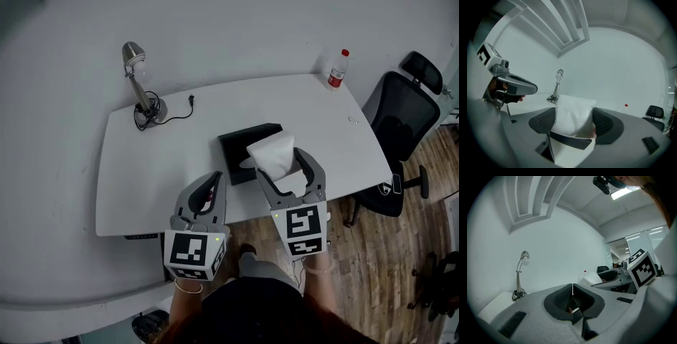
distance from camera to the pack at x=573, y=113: 3.0 inches
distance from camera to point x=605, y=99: 20.2 inches
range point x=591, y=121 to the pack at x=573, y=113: 1.5 inches
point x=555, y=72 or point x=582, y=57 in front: point x=582, y=57
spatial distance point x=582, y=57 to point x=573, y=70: 9.7 inches
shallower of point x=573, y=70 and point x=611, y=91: point x=611, y=91
